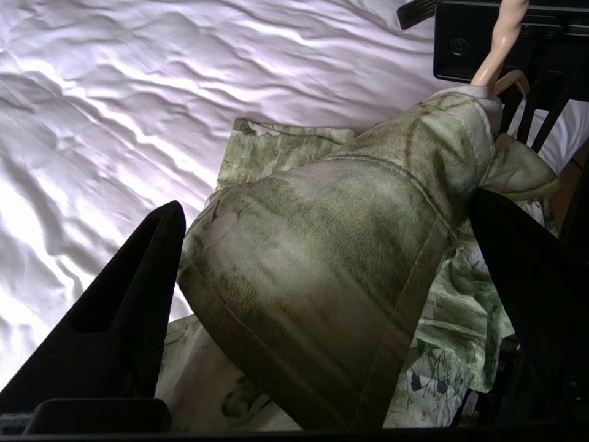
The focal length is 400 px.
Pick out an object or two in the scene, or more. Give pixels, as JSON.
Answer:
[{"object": "fabric", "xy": [328, 276]}]

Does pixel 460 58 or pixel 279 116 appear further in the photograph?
pixel 279 116

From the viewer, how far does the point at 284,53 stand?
56.7 cm

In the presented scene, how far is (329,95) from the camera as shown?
0.55 meters

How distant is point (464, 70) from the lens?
9.14 inches

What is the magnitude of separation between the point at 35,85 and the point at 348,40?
0.43 metres

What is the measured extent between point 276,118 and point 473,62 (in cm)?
33.4

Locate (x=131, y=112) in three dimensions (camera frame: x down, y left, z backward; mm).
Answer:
(-142, 215, -517)

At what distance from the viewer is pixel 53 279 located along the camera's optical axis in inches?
17.01

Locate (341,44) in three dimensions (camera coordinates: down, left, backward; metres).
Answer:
(-0.257, -0.067, -0.581)

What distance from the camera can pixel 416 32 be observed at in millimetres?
596

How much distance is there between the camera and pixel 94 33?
0.55m

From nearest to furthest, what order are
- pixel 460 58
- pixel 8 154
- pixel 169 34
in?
pixel 460 58
pixel 8 154
pixel 169 34

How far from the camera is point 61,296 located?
426 millimetres

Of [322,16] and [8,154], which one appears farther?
[322,16]

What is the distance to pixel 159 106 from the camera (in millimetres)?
524

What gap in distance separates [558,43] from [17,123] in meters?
0.56
